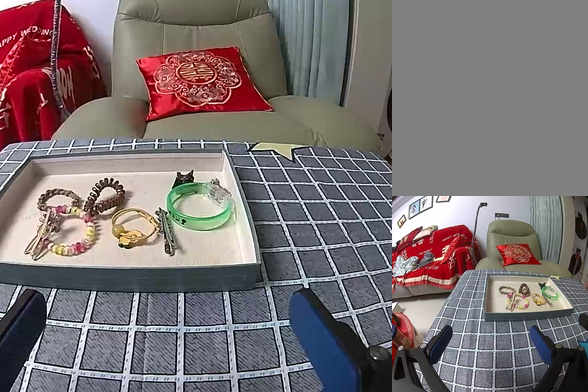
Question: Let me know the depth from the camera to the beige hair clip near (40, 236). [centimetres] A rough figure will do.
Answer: 27 centimetres

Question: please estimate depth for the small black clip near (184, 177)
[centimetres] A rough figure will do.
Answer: 36 centimetres

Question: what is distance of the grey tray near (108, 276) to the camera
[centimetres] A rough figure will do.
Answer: 22 centimetres

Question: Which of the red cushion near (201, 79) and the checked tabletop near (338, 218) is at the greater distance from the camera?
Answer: The red cushion

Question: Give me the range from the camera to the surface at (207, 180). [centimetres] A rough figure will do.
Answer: 39 centimetres

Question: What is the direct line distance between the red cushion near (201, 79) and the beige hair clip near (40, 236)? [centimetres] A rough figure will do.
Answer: 81 centimetres

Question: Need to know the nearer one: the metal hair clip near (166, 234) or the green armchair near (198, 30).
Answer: The metal hair clip

